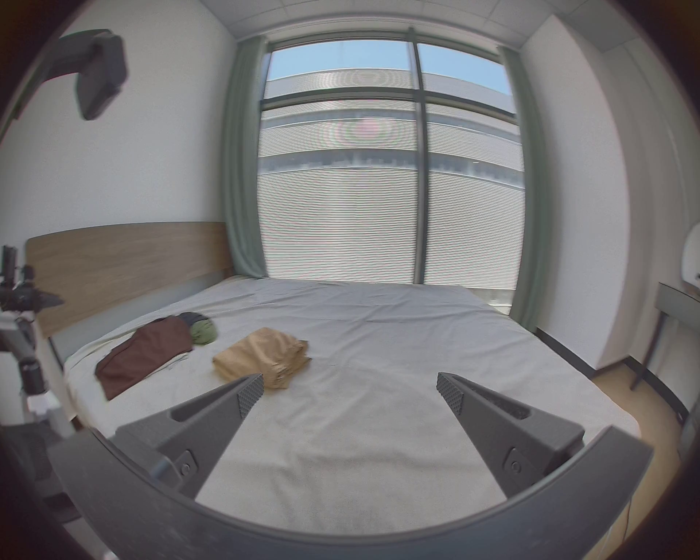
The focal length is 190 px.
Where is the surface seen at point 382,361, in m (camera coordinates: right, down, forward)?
(0.102, 0.243, 0.546)

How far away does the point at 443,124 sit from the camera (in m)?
1.188

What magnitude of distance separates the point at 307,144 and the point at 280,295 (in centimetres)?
125.6

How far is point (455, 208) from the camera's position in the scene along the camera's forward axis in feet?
4.315

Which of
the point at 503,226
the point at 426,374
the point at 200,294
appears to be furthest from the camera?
the point at 503,226

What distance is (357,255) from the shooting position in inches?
61.55

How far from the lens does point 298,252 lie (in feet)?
5.121

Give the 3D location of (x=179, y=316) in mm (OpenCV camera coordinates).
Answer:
(-721, 151, 631)

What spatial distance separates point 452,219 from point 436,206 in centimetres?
16.6

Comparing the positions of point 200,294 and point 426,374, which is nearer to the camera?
point 426,374

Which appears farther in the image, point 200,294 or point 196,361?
point 200,294

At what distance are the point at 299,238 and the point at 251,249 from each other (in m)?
0.426

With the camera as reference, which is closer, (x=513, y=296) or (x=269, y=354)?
(x=269, y=354)

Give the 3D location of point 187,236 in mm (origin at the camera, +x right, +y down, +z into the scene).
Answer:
(-1111, -305, 1036)

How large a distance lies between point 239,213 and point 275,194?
1.114 ft

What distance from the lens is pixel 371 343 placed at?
644 mm

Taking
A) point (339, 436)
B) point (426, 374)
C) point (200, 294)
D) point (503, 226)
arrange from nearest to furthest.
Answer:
point (339, 436), point (426, 374), point (200, 294), point (503, 226)

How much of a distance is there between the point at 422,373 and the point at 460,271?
122.2cm

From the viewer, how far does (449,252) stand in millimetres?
1397

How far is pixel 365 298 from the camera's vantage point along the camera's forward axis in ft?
3.676

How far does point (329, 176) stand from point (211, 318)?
1309 millimetres

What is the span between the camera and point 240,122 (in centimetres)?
116.5

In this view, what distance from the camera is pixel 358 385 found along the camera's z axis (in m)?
0.445
